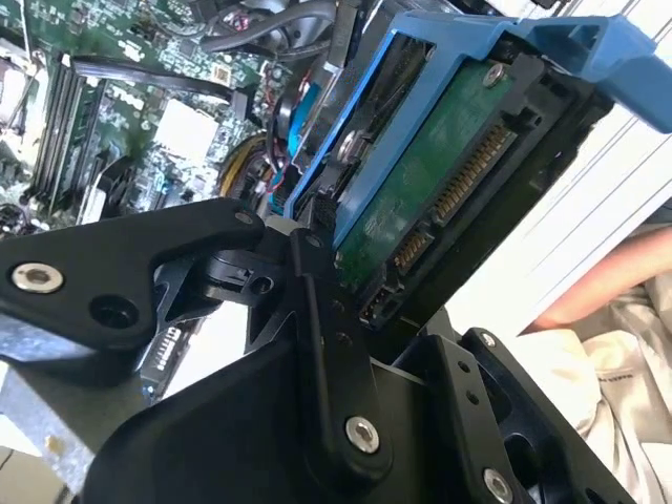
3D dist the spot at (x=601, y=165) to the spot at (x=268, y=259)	41.7 cm
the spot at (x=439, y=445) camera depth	7.6 cm
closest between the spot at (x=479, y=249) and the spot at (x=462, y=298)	the spot at (x=479, y=249)
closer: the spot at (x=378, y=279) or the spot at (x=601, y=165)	the spot at (x=378, y=279)
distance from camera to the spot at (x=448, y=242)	9.7 cm
